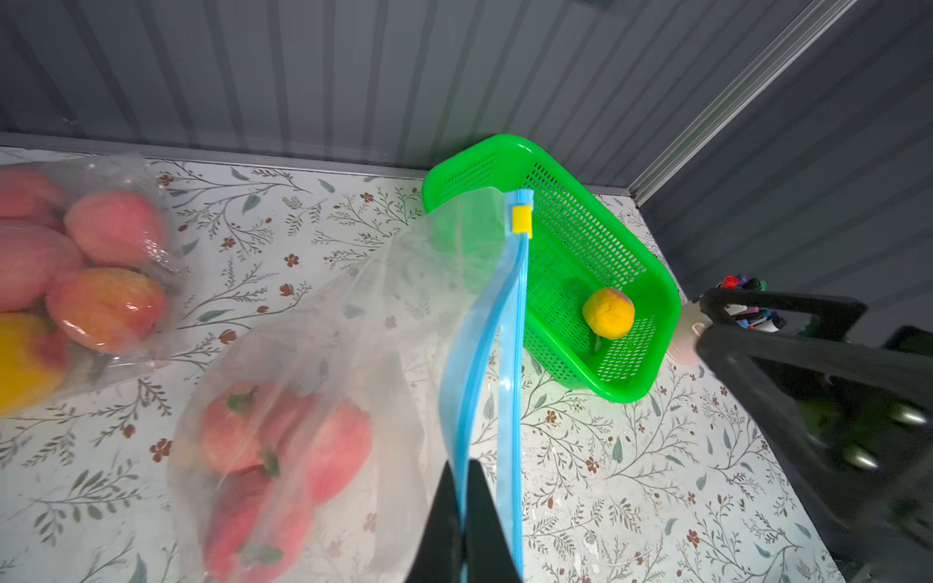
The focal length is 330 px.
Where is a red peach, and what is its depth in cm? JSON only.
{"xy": [108, 306], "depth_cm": 27.5}
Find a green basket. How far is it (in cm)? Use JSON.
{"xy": [588, 253], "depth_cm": 56.2}
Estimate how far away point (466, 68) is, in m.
0.442
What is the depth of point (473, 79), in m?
0.459
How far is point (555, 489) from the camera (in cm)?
39.6
